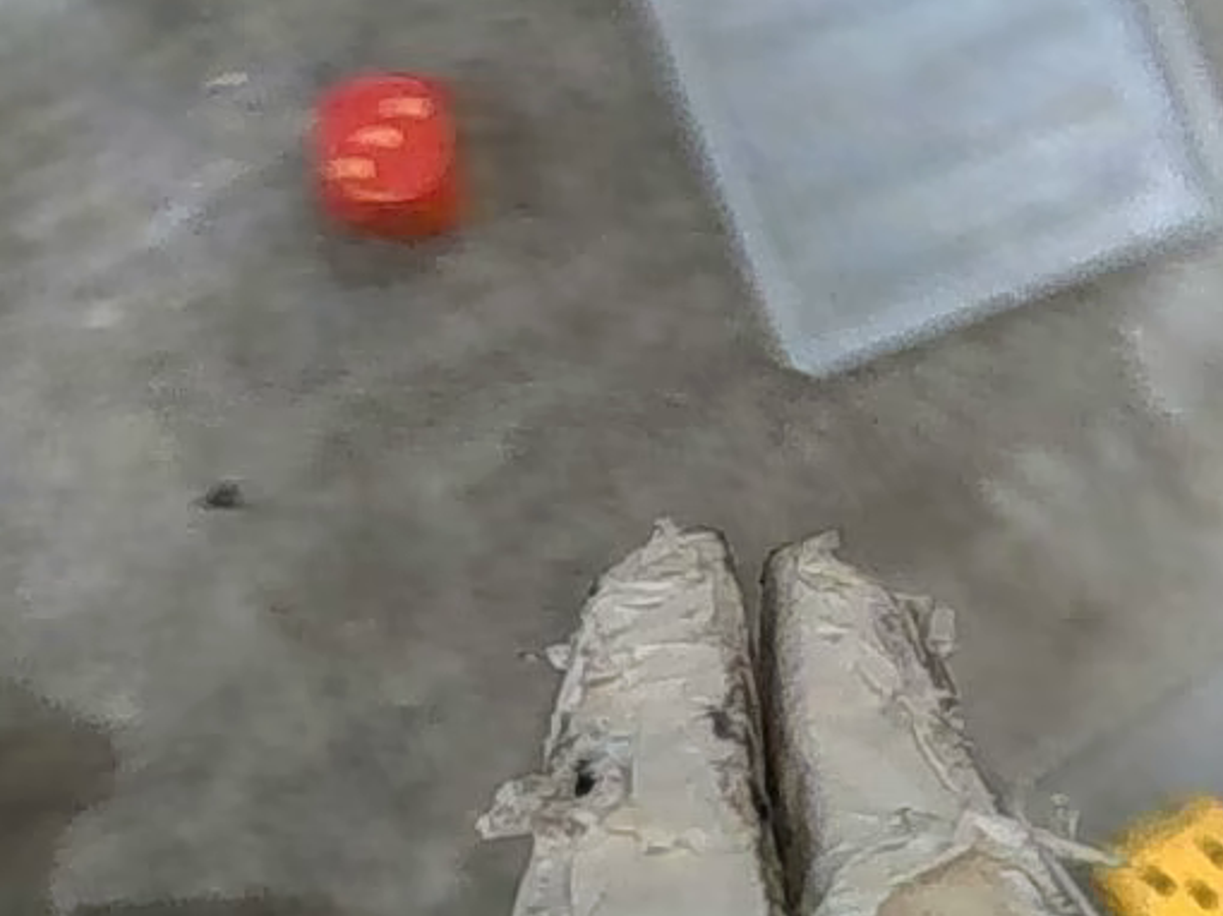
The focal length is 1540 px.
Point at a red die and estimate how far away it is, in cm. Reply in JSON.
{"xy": [384, 154], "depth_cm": 55.5}
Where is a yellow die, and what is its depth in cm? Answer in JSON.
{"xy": [1188, 888], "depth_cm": 53.8}
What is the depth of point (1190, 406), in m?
0.59
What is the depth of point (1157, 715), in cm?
59.0
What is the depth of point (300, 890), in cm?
61.7
